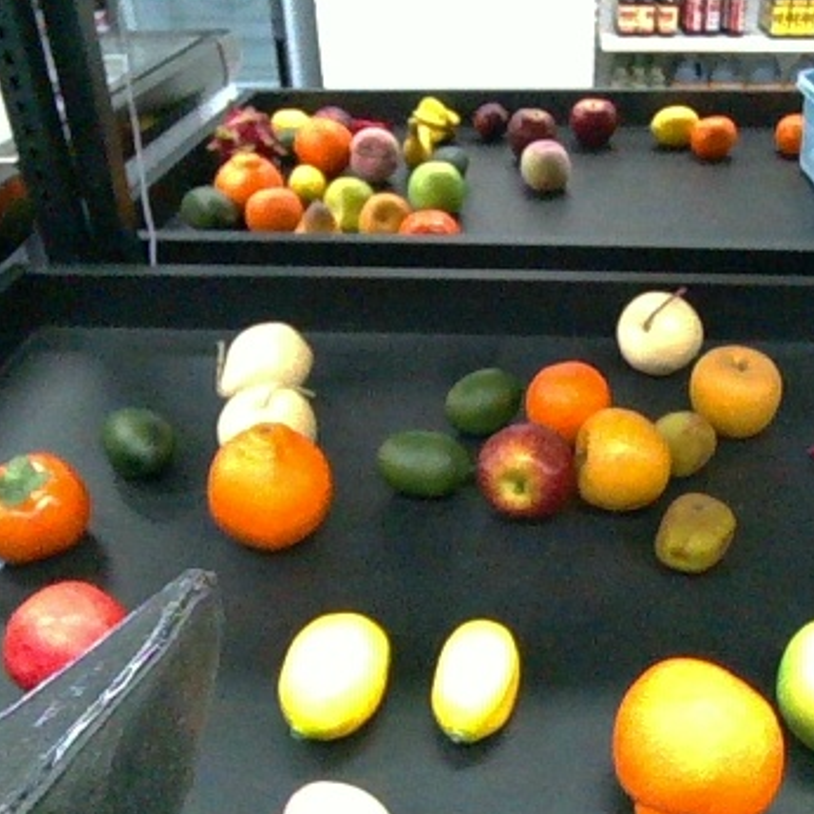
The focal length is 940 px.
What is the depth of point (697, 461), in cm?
83.3
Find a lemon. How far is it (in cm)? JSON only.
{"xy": [333, 680], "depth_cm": 58.2}
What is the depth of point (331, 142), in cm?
151.9
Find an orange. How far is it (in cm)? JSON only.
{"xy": [699, 751], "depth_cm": 50.6}
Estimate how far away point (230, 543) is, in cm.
75.8
